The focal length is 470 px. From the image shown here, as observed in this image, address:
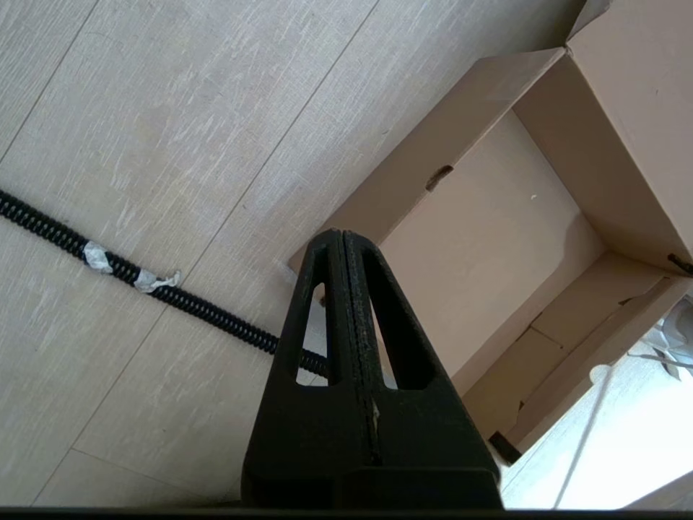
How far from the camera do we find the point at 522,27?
1.408ft

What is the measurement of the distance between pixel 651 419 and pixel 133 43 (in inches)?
31.75

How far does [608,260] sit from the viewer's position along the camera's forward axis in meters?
0.57

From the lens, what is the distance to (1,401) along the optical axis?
0.35 meters

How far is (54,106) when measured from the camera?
0.30 m

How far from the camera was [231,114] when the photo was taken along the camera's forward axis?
35.1cm

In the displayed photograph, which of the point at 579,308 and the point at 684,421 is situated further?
the point at 684,421

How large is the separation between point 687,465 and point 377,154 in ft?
2.41

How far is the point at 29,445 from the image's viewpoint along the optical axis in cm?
37.1

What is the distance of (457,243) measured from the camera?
0.48 metres

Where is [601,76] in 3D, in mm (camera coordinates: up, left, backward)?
(141, -194, -380)

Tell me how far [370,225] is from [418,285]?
0.410 ft

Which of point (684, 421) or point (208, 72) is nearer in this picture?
point (208, 72)

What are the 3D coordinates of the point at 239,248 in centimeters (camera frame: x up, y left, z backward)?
(1.0, 9.3, -39.2)

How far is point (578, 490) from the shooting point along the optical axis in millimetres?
714

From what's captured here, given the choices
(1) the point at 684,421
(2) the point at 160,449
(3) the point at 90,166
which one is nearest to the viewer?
(3) the point at 90,166

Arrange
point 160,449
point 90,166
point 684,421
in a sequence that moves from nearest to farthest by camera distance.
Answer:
point 90,166, point 160,449, point 684,421

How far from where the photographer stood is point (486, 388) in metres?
0.56

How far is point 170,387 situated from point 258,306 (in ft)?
0.36

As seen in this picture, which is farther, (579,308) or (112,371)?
(579,308)

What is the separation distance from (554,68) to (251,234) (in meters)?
0.28

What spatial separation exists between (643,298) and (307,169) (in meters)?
0.38

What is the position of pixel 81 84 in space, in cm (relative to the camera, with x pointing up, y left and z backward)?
(12.0, 18.1, -30.2)
